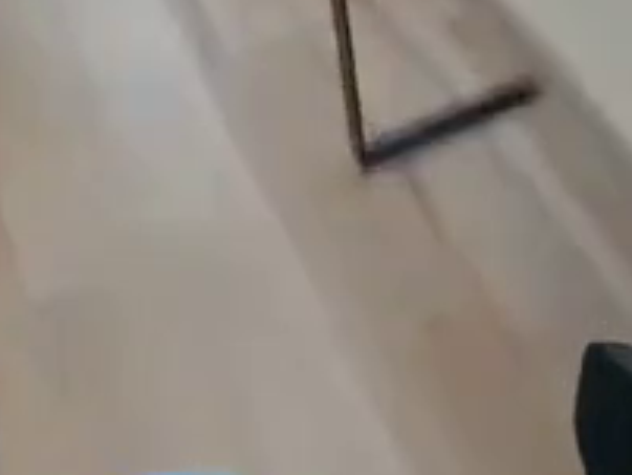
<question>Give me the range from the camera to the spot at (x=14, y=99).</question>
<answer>431 millimeters</answer>
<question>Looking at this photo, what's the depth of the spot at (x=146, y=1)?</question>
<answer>458 millimeters</answer>
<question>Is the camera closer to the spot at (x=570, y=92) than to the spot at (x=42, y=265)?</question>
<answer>yes</answer>
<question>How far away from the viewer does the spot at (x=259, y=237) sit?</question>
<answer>371 millimeters</answer>
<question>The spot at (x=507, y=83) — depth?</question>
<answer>402 millimeters</answer>
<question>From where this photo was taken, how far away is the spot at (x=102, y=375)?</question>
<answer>342 millimeters</answer>
